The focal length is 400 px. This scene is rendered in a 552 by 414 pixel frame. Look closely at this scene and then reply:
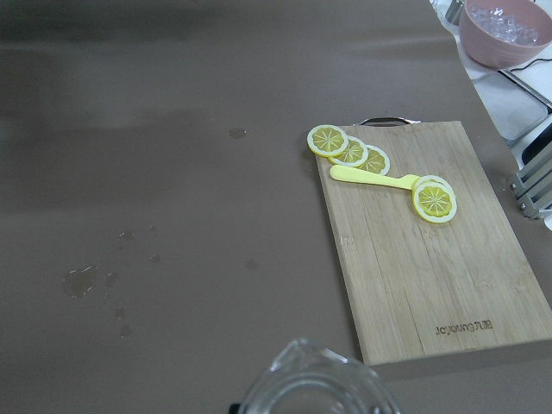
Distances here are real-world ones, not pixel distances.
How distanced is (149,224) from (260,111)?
242mm

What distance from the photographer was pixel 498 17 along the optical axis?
0.87 m

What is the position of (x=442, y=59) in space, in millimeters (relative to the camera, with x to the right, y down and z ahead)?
(297, -264, 718)

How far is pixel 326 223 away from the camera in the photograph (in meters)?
0.52

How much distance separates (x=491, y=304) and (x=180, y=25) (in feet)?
2.11

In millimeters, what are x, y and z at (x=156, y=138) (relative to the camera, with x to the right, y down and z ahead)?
(-170, -95, 563)

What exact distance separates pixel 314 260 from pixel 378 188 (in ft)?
0.45

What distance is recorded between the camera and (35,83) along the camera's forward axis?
0.59 metres

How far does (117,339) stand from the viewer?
42.4 centimetres

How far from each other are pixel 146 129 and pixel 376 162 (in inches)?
12.95

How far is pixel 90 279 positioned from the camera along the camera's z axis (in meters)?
0.45

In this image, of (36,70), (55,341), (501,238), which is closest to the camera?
(55,341)

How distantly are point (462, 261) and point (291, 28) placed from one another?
1.618ft

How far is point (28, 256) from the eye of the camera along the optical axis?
459 mm

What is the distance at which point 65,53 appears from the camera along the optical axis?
62.9 cm

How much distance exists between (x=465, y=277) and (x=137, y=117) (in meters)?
0.49

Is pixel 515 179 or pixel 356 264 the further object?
pixel 515 179

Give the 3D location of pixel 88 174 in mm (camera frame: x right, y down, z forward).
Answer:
(-247, -41, 522)

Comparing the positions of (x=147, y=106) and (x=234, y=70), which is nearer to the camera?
(x=147, y=106)

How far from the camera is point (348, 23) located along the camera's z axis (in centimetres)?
74.3

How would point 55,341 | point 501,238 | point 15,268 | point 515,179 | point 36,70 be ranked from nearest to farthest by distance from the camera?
point 55,341 < point 15,268 < point 501,238 < point 515,179 < point 36,70

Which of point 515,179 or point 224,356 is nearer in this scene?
point 224,356

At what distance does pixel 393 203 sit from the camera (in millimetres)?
529
